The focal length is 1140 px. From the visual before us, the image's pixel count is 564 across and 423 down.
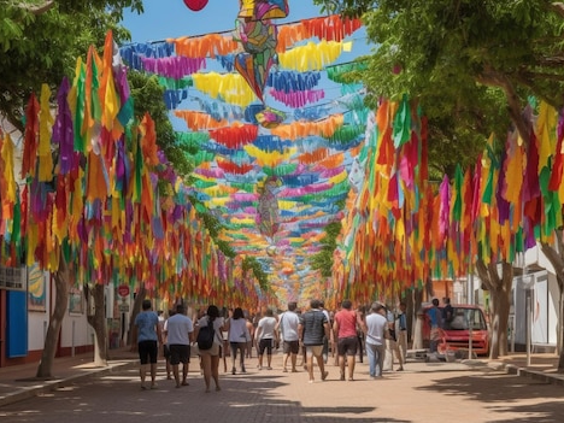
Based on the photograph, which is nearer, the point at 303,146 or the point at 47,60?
the point at 47,60

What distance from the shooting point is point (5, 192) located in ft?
61.4

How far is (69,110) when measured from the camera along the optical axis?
1669 cm

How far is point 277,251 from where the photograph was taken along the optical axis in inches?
2933

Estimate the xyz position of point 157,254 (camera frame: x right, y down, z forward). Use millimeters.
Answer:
(-3376, 1174, 30752)

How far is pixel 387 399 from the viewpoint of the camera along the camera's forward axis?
18429 millimetres

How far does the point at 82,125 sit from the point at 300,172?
23880mm

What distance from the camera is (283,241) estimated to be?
2731 inches

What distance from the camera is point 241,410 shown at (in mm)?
16545

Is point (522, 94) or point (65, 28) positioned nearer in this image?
point (65, 28)

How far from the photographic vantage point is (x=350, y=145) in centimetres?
3529

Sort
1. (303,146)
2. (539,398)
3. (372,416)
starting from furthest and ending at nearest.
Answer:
(303,146) > (539,398) > (372,416)

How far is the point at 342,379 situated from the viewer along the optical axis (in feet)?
81.3

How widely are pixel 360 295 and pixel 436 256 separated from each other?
42283 millimetres

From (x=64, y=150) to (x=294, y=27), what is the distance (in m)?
9.06

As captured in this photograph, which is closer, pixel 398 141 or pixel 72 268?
pixel 398 141

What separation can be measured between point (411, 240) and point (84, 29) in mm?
8540

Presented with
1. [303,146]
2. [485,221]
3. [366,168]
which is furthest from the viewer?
[303,146]

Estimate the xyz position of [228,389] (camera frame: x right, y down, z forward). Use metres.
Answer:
(-1.03, 3.42, 21.78)

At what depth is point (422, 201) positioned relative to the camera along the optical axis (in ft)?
79.4

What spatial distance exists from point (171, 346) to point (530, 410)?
26.7ft

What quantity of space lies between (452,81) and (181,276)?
30.8m

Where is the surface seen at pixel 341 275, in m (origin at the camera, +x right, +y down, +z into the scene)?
(3.13, 3.36, 59.73)
